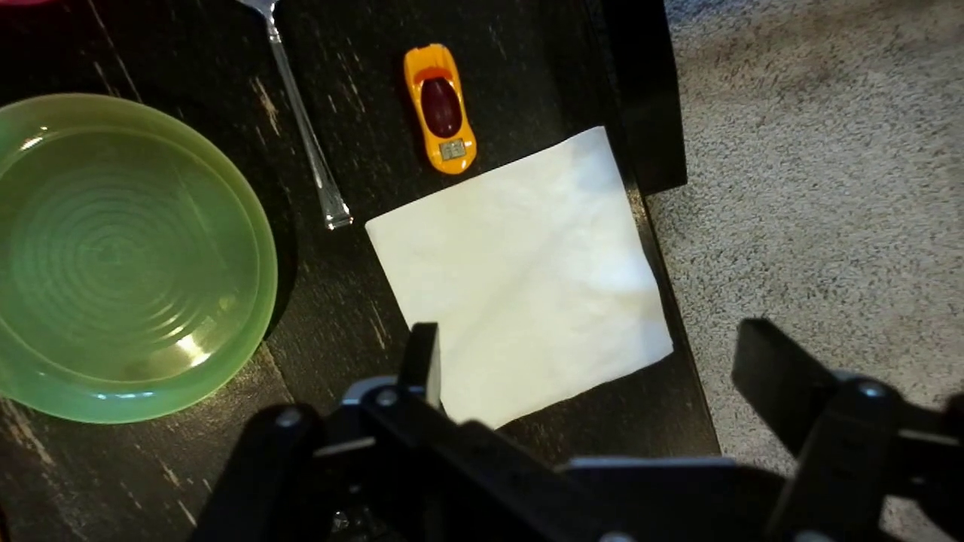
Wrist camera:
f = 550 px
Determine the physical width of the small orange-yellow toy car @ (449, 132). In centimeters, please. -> 2.7
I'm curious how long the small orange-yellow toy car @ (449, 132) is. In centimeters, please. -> 7.3
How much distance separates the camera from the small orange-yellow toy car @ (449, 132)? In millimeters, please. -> 326
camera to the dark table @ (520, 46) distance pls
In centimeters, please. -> 33.8
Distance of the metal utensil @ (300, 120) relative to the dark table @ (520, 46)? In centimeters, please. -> 13.9
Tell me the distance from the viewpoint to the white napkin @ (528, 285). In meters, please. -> 0.365
